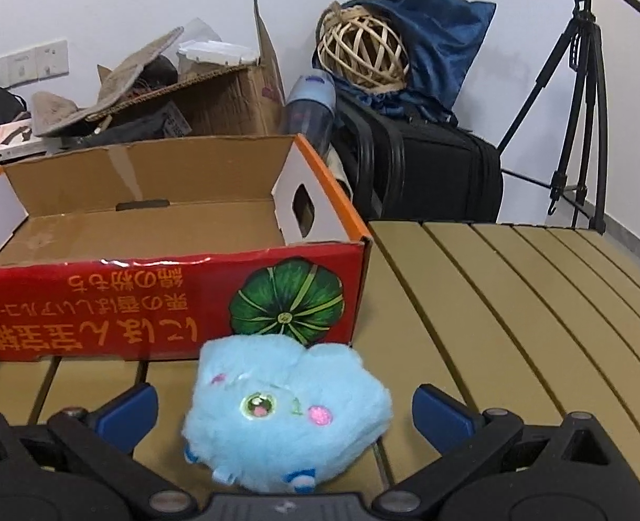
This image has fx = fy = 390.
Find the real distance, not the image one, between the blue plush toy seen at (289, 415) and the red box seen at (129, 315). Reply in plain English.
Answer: Just about 10.0 cm.
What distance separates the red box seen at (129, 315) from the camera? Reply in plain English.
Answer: I'd say 17.8 cm.
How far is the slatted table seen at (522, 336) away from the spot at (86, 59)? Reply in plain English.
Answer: I'd say 97.4 cm.
